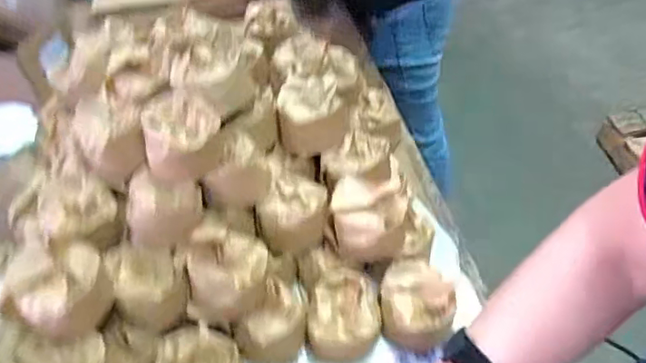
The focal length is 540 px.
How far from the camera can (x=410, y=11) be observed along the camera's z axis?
104.5 centimetres

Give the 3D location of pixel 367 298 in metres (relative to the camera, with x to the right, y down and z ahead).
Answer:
(0.043, 0.115, 0.527)

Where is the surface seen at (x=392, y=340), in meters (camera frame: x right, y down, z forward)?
(0.071, 0.163, 0.548)

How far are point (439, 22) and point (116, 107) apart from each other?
0.745 meters

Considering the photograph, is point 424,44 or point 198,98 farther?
point 424,44

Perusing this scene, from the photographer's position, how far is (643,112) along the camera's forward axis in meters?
1.820

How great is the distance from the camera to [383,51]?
42.90 inches

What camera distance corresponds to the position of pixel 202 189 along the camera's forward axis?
0.533 meters

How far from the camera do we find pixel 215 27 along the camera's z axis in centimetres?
72.3

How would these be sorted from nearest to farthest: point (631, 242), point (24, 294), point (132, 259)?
point (631, 242) → point (24, 294) → point (132, 259)

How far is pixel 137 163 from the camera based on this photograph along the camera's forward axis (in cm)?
54.4

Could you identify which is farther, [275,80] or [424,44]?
[424,44]

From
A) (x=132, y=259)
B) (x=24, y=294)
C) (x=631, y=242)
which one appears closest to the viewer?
(x=631, y=242)

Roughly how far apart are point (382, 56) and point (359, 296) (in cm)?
68.3

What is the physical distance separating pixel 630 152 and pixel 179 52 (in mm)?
1656

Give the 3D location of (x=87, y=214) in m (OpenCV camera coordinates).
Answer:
(-0.227, 0.032, 0.516)

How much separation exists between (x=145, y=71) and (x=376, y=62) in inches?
24.32

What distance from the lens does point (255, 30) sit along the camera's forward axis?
27.85 inches

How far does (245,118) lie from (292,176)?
82 mm

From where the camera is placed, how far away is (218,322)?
51.6 cm

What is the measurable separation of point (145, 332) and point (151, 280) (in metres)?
0.056

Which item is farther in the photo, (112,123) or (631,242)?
(112,123)

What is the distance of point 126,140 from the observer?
52.6cm
